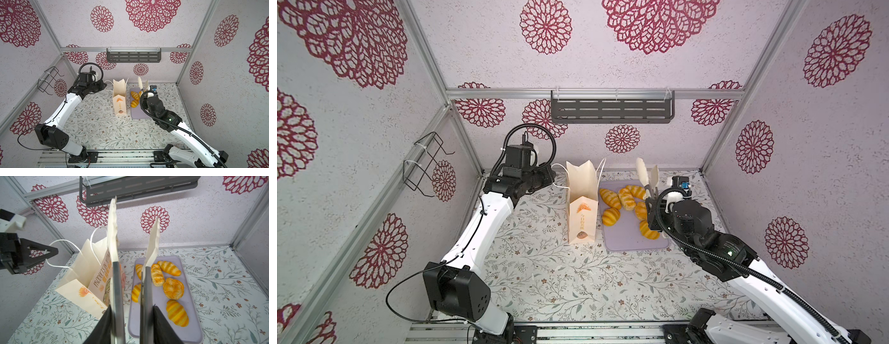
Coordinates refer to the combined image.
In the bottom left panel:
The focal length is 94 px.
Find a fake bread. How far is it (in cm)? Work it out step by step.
Position in the image: (173, 288)
Edges: (170, 299), (175, 279)
Apparent size = √((175 - 170)² + (299 - 279)²) = 21 px
Physical size ≈ 8.6 cm
Distance from the camera = focal length × physical size / apparent size = 94 × 8.6 / 21 = 38.5 cm
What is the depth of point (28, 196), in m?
0.55
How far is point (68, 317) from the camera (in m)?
0.46
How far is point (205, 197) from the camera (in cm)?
44.6
